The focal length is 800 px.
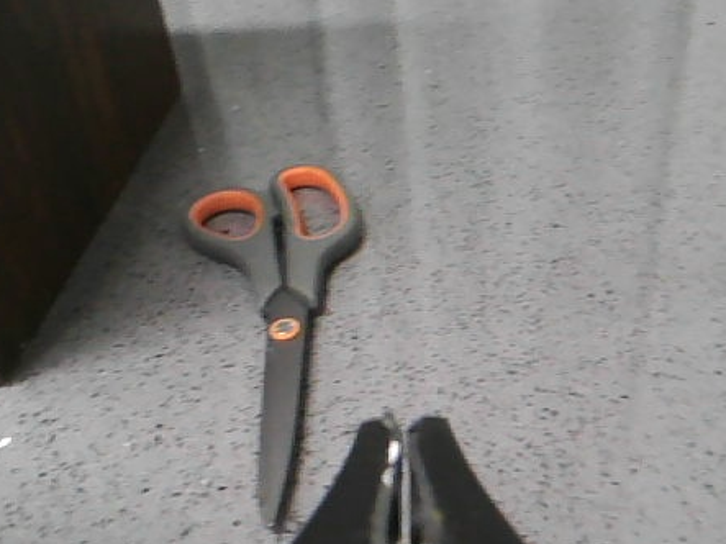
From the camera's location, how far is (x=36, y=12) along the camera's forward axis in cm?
32.2

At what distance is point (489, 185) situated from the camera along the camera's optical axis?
38.4 centimetres

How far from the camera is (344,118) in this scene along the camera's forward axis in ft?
1.494

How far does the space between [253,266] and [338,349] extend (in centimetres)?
5.7

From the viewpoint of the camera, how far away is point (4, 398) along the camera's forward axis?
29.5 centimetres

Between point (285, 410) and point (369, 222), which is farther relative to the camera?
point (369, 222)

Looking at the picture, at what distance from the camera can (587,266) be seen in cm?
32.7

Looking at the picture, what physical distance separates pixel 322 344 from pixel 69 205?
0.428 feet

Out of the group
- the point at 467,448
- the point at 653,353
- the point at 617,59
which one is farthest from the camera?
the point at 617,59

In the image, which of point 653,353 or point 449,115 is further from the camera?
point 449,115

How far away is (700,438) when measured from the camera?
0.826ft

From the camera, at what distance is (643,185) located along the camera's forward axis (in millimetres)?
373

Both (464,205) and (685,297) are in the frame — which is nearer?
(685,297)

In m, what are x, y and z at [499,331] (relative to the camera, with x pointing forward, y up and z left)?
(0.300, -0.023, -0.051)

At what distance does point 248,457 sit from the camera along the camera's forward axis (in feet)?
0.863

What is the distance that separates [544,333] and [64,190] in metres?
0.207

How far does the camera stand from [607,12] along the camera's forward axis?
0.556 meters

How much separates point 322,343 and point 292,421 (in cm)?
4.6

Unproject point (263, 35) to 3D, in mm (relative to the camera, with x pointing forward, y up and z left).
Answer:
(571, 168, 70)

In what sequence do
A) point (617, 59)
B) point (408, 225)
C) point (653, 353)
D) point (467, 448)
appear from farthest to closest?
point (617, 59)
point (408, 225)
point (653, 353)
point (467, 448)

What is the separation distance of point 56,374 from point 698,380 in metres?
0.229

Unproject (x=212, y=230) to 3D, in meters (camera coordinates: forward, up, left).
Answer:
(0.370, 0.019, 0.069)

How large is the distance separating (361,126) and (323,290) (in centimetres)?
14.7
